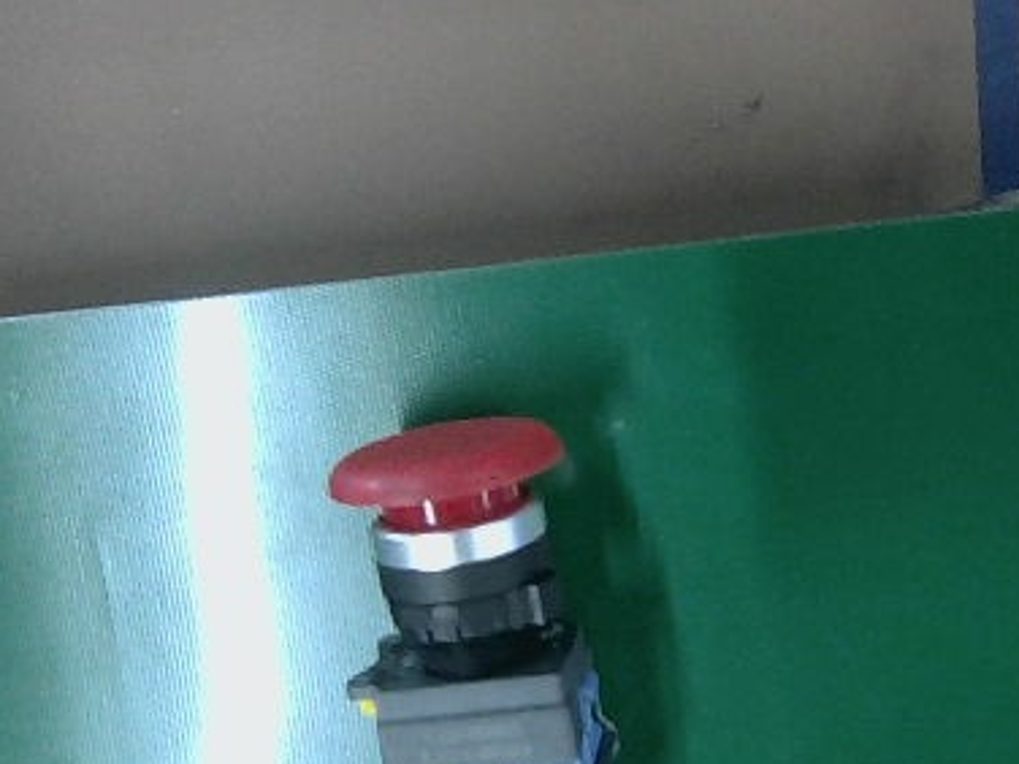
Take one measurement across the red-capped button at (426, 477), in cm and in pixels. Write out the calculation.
True size ≈ 3.8 cm
Edges: (329, 490), (557, 461)
Size in the image = √((557 - 329)² + (490 - 461)²) = 230 px
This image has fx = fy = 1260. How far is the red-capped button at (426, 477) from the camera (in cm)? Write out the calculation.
Distance = focal length × true size / size in the image = 1260 × 3.8 / 230 = 20.8 cm
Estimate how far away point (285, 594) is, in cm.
23.6
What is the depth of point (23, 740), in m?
0.242
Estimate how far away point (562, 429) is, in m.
0.228
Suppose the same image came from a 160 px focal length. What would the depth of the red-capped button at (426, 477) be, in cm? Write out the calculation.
Distance = focal length × true size / size in the image = 160 × 3.8 / 230 = 2.6 cm
